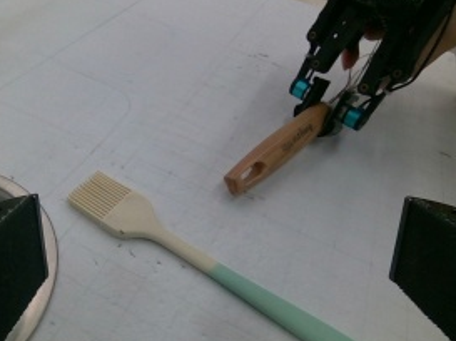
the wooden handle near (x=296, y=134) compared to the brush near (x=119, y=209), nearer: the brush
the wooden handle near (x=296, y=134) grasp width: 0.02 meters
